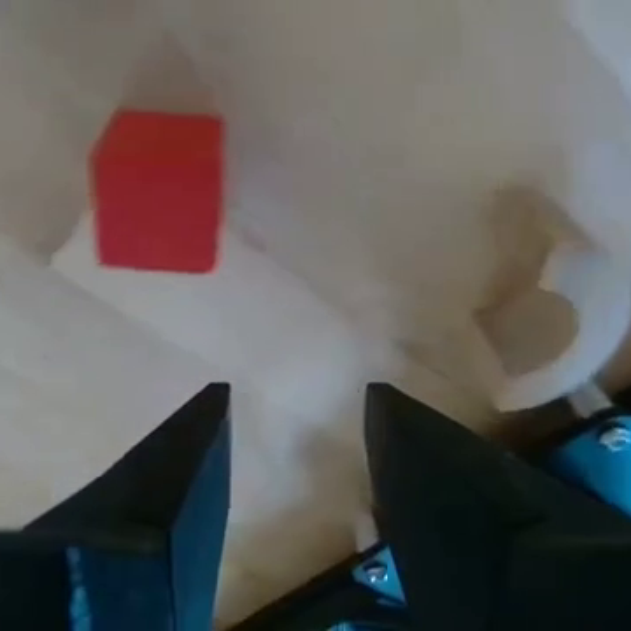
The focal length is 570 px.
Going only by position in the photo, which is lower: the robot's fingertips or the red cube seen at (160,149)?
The robot's fingertips are lower in the photo.
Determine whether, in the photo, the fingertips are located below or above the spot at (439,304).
In the photo, the fingertips are below the spot at (439,304).
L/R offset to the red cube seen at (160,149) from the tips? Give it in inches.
Just about 1.2 in left.
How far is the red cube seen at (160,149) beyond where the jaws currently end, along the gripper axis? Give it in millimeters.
The red cube seen at (160,149) is 39 mm ahead.
